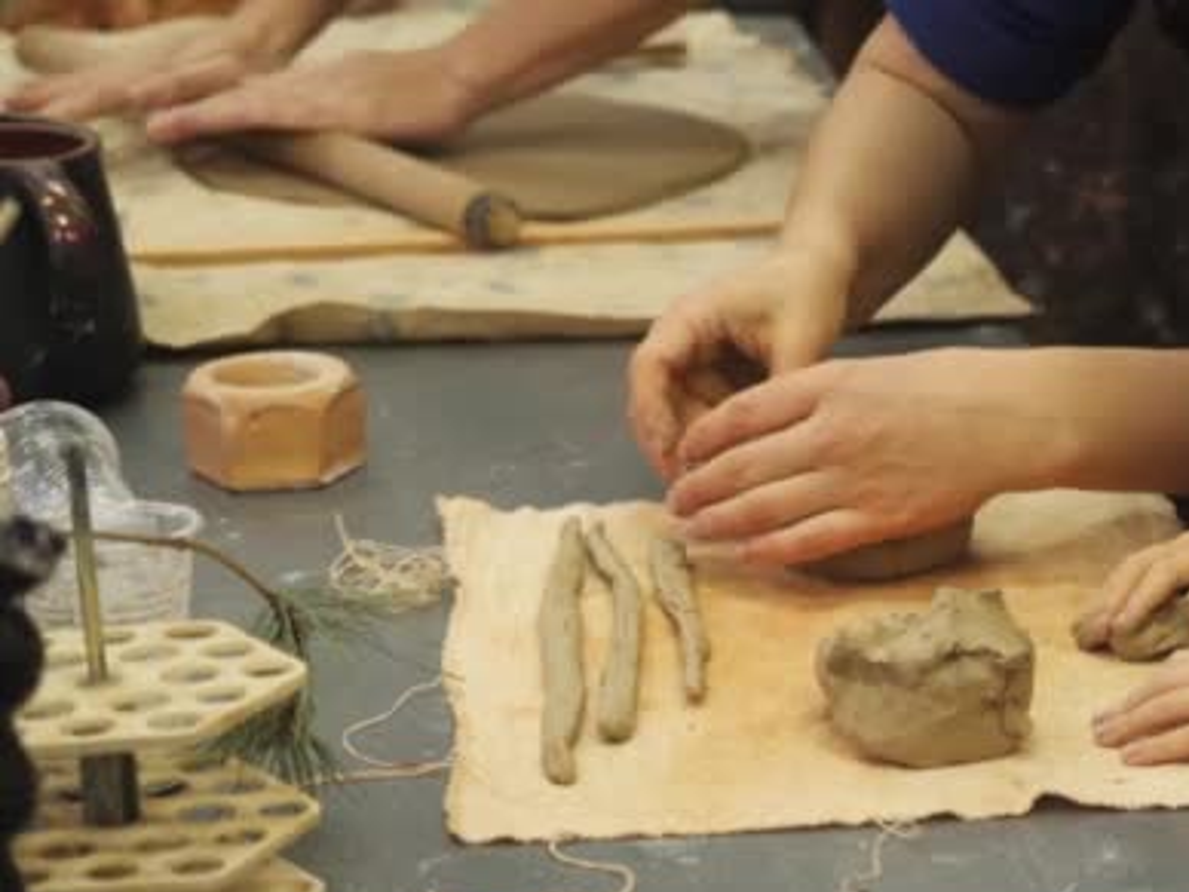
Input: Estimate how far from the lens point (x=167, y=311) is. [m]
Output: Roughly 2.17 m
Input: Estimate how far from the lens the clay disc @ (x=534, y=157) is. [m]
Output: Roughly 2.45 m
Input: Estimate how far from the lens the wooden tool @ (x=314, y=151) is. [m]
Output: Roughly 2.39 m
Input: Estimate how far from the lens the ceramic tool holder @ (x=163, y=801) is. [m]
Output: Roughly 1.51 m
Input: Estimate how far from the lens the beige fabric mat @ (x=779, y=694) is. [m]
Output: Roughly 1.71 m
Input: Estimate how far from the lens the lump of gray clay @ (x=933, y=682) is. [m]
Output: Roughly 1.62 m
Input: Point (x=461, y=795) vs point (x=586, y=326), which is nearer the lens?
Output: Point (x=461, y=795)
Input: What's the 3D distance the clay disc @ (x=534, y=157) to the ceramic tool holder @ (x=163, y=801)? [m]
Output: Roughly 0.99 m
